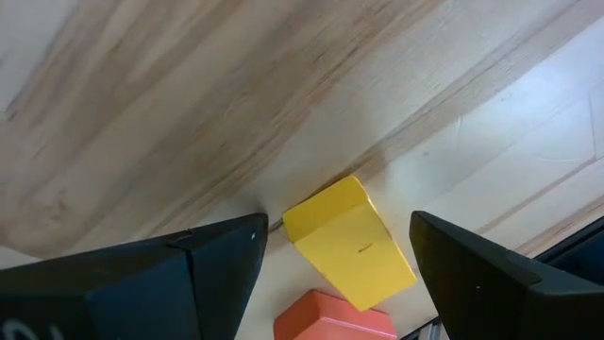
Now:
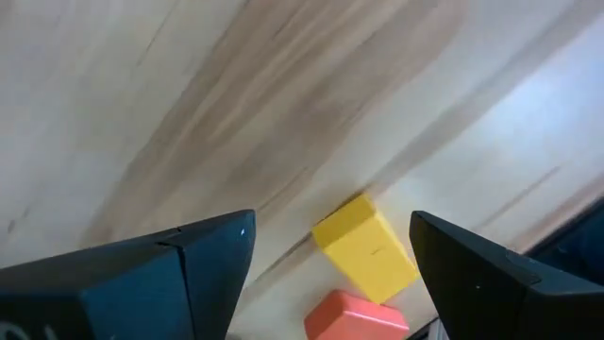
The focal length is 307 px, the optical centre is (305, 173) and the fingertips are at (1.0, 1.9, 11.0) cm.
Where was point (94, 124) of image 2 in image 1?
out of view
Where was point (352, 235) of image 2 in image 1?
[334, 225]
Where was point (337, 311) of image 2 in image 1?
[312, 317]
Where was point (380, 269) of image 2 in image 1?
[369, 272]
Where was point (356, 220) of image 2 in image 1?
[340, 209]
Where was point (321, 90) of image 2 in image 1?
[295, 20]
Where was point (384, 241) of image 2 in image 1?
[376, 235]
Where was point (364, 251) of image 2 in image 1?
[350, 248]
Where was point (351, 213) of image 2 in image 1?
[335, 199]
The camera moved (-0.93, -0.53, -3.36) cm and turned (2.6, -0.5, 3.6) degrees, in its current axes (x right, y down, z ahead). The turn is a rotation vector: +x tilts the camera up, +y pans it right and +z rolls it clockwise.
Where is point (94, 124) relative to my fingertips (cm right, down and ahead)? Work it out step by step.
Same point in image 1: out of view, so can't triangulate
Depth: about 9.8 cm
Right of the camera = (x - centre x) * depth / focal length = (94 - 305) * 9.8 / 307 = -6.7 cm
Down from the camera = (y - centre y) * depth / focal length = (124 - 173) * 9.8 / 307 = -1.6 cm
From the fingertips = (right, down, depth) - fingertips = (-6.7, -1.6, 9.8) - (1.0, 1.9, 11.0) = (-7.7, -3.5, -1.2) cm
Is that point where the fingertips would close? no
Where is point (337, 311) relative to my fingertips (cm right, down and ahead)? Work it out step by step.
Same point in image 1: (312, 317)
Lens distortion: small
With the camera's turn undone = (312, 317) rotated by (-2.6, 0.5, -3.6) degrees = (325, 334)
Shift in y = 334 - 311 = 23 px
Pixels from centre = 334 - 173 = 161 px
Depth = (focal length * move down - pixels from centre * move ahead) / shift = (307 * (-0.53) - 161 * (-3.36)) / 23 = (-162.71 - (-540.96)) / 23 = 378.25 / 23 = 16.4 cm
Right of the camera = (x - centre x) * depth / focal length = (337 - 305) * 16.4 / 307 = 1.7 cm
Down from the camera = (y - centre y) * depth / focal length = (311 - 173) * 16.4 / 307 = 7.4 cm
From the fingertips = (right, down, depth) - fingertips = (1.7, 7.4, 16.4) - (1.0, 1.9, 11.0) = (0.7, 5.5, 5.4) cm
Is that point where the fingertips would close? no
